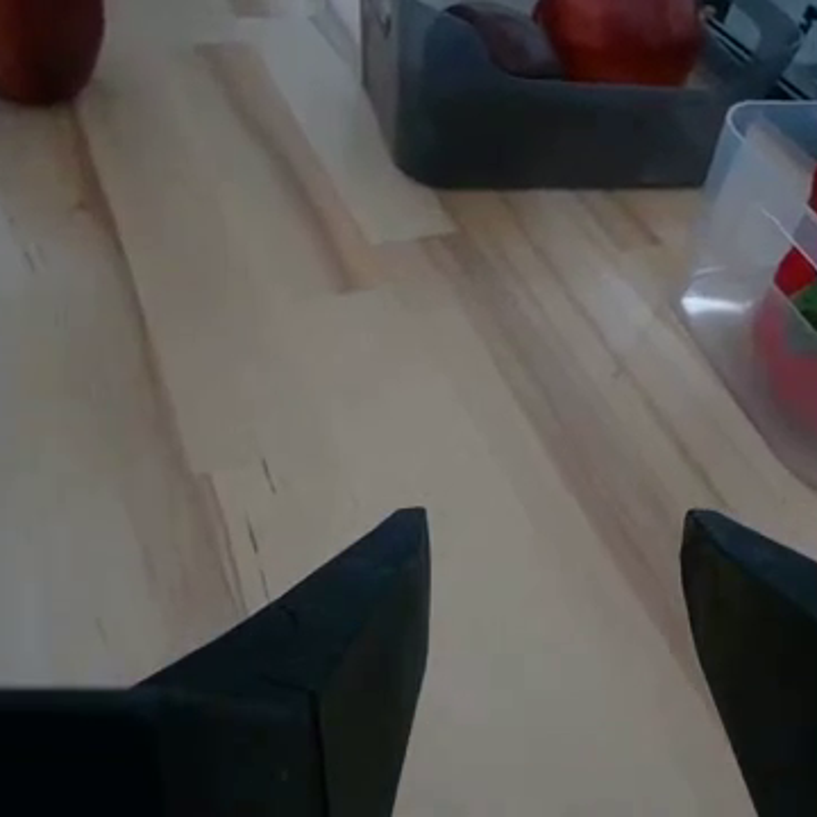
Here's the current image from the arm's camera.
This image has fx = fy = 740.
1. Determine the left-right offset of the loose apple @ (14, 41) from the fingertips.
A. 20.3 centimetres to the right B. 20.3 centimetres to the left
B.
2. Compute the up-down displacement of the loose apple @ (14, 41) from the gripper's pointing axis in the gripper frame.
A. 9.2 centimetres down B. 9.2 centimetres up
B.
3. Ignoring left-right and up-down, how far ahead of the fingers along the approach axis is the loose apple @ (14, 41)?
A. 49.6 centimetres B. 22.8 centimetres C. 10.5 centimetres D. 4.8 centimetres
B.
